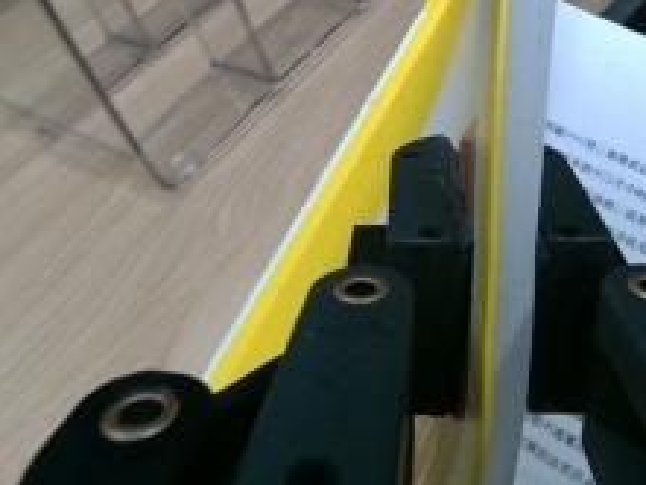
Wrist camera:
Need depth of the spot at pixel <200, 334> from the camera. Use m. It's 0.257 meters away.
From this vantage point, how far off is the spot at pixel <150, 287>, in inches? The camera is 11.0 inches from the spot at pixel <150, 287>.
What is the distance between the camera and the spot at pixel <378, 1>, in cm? Close to 36.9 centimeters.
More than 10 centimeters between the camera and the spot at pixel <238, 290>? yes
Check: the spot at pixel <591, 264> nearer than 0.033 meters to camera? no
